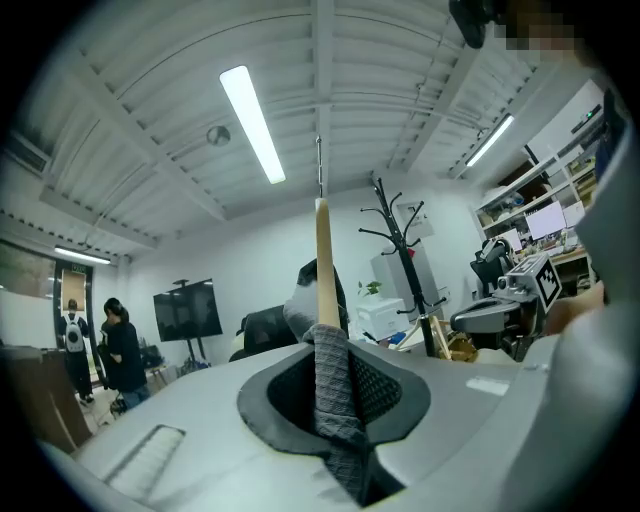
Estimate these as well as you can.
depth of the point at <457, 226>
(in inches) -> 80 in
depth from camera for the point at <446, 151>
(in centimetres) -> 183 cm
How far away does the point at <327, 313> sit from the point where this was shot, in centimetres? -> 9 cm
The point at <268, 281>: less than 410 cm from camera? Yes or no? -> Yes
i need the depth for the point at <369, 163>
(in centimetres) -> 202 cm
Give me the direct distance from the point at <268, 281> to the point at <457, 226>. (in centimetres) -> 312 cm
